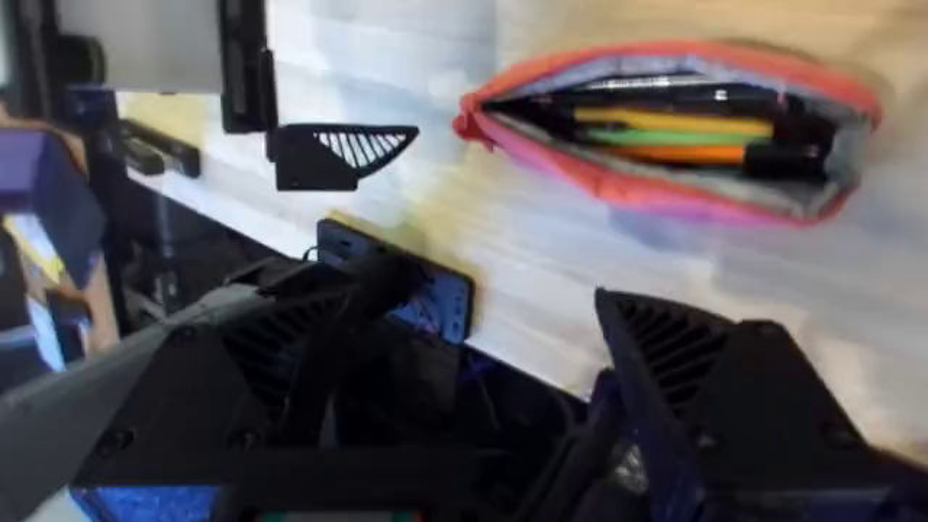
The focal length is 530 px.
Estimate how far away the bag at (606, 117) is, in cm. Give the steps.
True size ≈ 21.1 cm
Endpoints: (461, 99), (858, 149)
Size in pixels = sqrt((858 - 461)^2 + (149 - 99)^2) = 400 px
Distance = focal length * true size / size in pixels = 530 * 21.1 / 400 = 28.0 cm
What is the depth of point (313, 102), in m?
0.529
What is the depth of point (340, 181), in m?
0.352
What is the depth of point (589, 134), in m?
0.339
